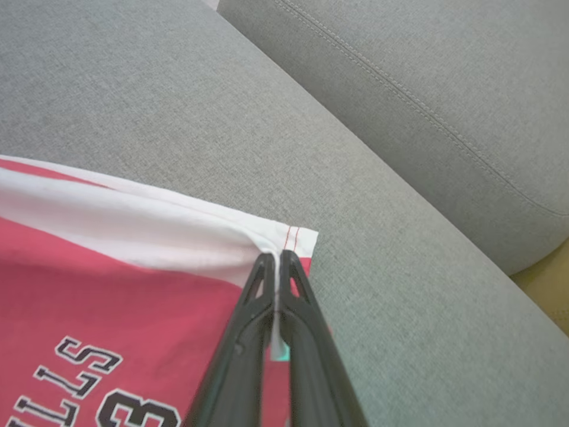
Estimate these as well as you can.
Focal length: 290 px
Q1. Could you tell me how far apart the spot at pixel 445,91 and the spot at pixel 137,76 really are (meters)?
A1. 0.32 meters

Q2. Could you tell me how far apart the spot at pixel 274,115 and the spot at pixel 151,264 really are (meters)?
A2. 0.15 meters

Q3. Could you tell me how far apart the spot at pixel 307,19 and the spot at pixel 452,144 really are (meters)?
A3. 0.23 meters

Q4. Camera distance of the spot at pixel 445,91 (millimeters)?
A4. 344 millimeters

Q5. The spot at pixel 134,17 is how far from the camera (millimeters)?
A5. 266 millimeters

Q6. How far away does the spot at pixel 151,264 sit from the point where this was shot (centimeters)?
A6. 15 centimeters

